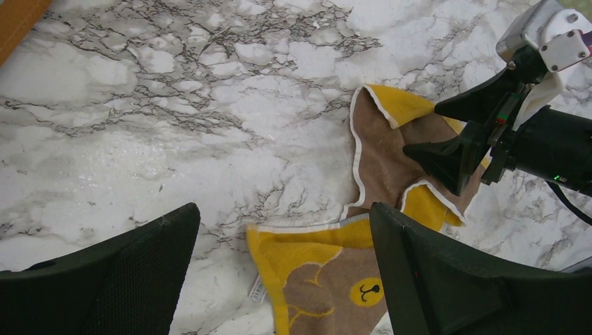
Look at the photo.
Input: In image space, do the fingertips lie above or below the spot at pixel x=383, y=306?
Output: above
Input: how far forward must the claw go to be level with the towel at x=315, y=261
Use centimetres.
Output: 4.7 cm
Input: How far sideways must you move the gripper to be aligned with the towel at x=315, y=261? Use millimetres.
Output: 25 mm right
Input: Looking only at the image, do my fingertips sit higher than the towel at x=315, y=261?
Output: yes
